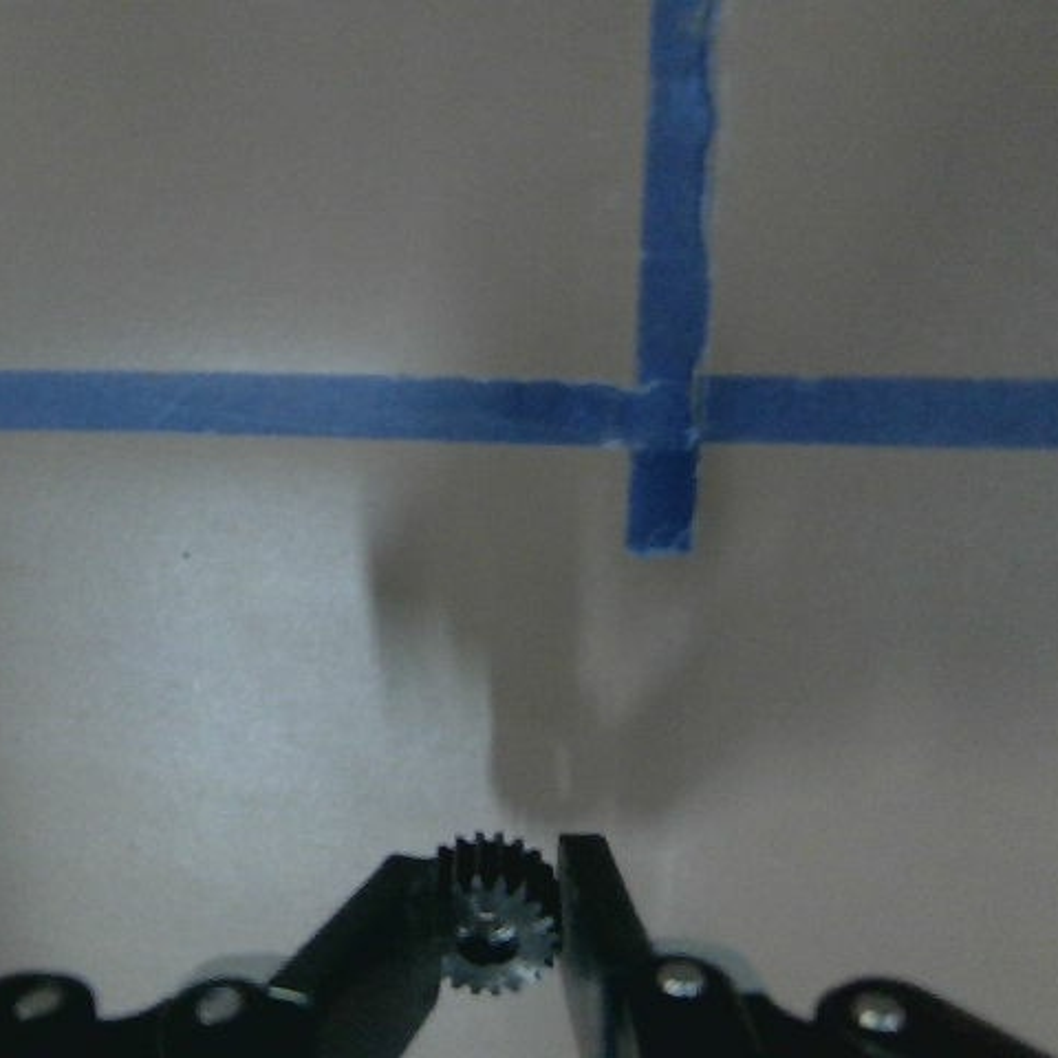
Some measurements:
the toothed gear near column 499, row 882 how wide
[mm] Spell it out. fourteen millimetres
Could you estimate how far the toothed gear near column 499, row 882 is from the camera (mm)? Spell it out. one hundred forty-one millimetres
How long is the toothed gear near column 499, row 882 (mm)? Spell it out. twenty millimetres
